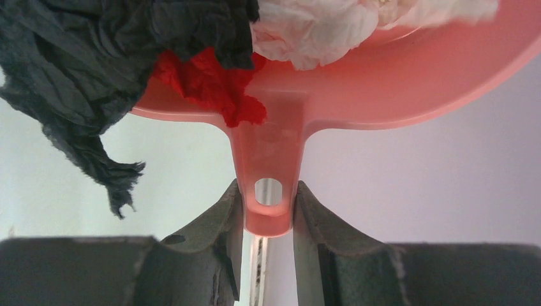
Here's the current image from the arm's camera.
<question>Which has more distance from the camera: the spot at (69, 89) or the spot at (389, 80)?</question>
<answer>The spot at (389, 80)</answer>
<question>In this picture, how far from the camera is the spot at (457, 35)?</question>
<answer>0.093 metres</answer>
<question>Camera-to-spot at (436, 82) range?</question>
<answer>0.099 metres</answer>
